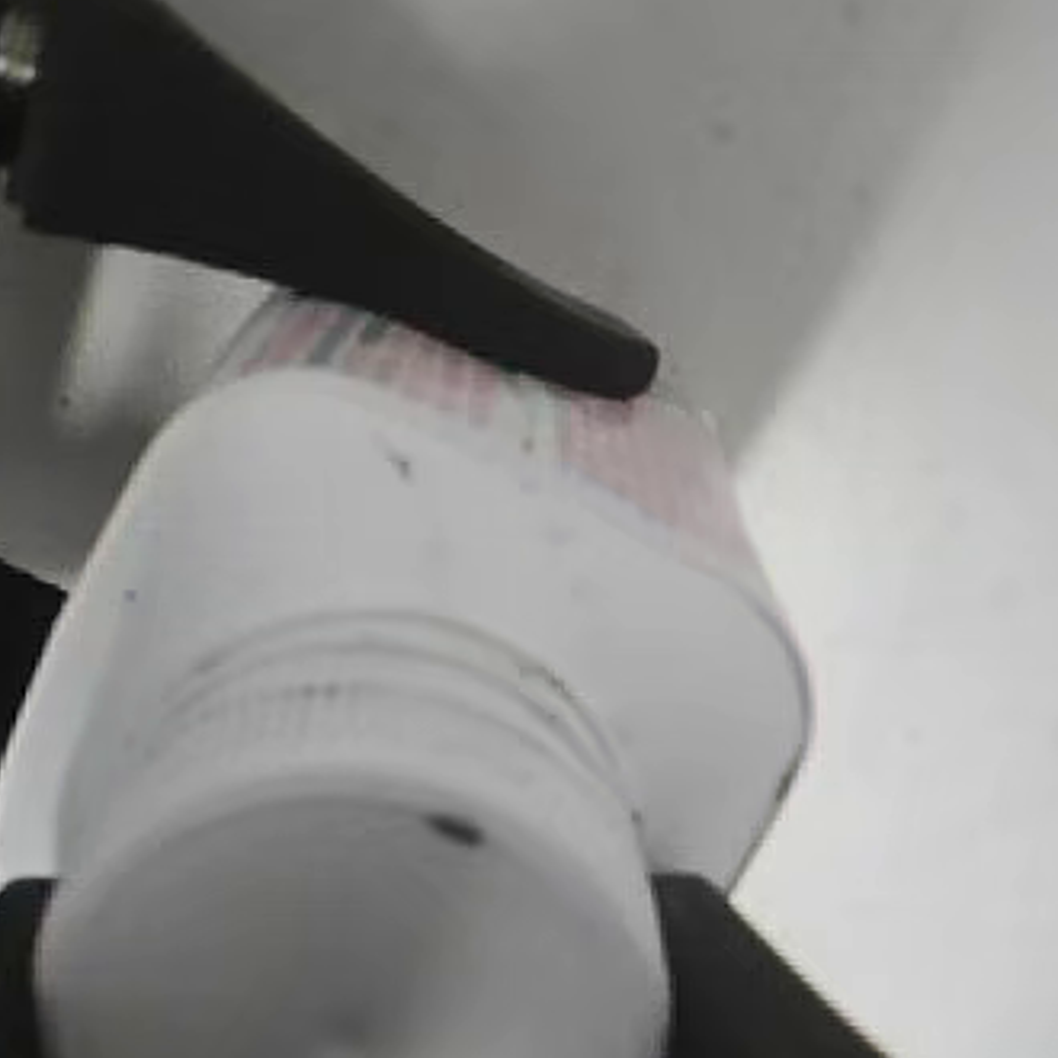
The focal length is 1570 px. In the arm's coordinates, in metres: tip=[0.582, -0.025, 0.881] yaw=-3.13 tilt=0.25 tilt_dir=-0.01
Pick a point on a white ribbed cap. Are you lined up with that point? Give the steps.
White ribbed cap: pixel (351, 1027)
Spot straight below the gripper: (358, 989)
Offset right in the picture ≈ 0.005 m
Offset up in the picture ≈ 0.015 m (as if seen from straight overhead; perspective puts the point's pixel below the landing spot)
Picture right, in the arm's axes = (cos(yaw), sin(yaw)) = (cos(-3.13), sin(-3.13)) = (-1.000, -0.012)
Picture up, in the arm's axes = (-sin(yaw), cos(yaw)) = (0.012, -1.000)
Move = offset right × picture right + offset up × picture up = 0.005 × (-1.000, -0.012) + 0.015 × (0.012, -1.000) = (-0.005, -0.015) m
Target = tip + move = (0.582, -0.025) + (-0.005, -0.015) = (0.577, -0.040) m
Length of the move = √((-0.005)² + (-0.015)²) = 0.016 m
Lined up (within 0.02 m)? 0.016 < 0.02, so yes
